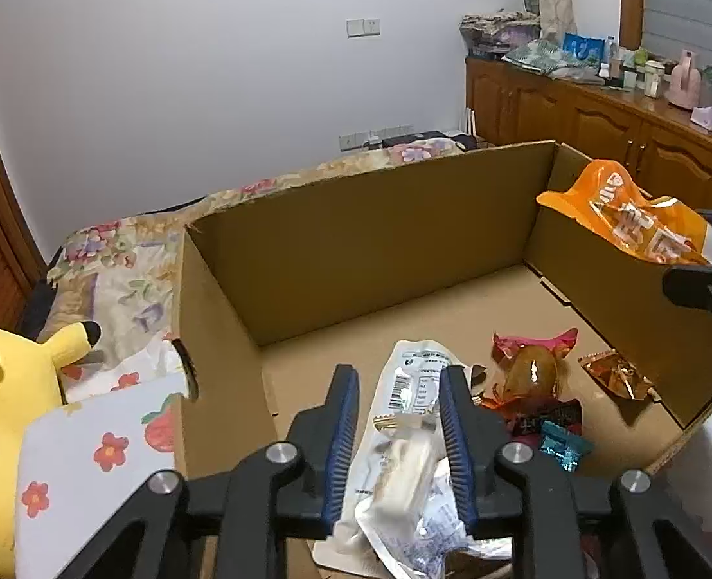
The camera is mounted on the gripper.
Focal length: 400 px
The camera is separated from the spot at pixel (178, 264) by 8.0 inches.
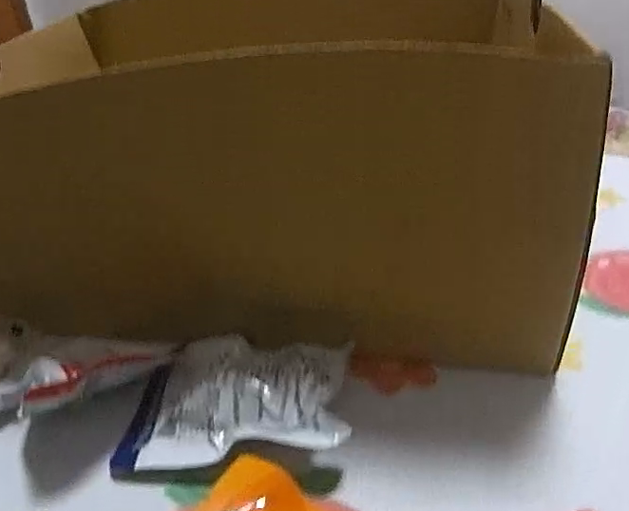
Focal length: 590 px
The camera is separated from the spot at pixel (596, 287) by 10.1 inches.
